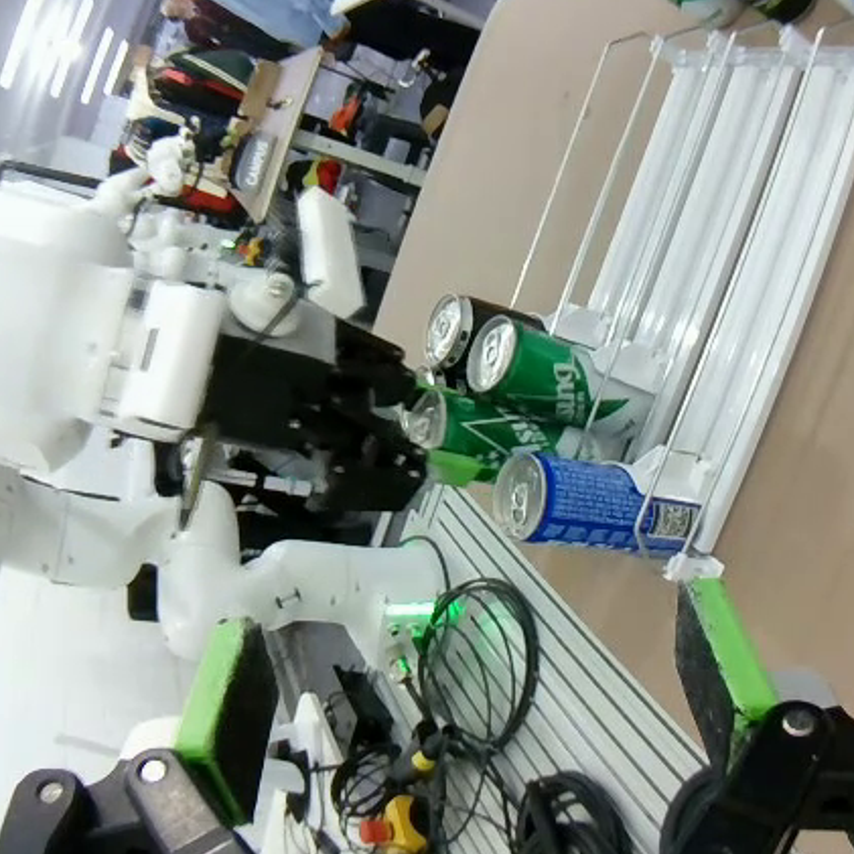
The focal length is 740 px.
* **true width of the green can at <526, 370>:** 5.1 cm.
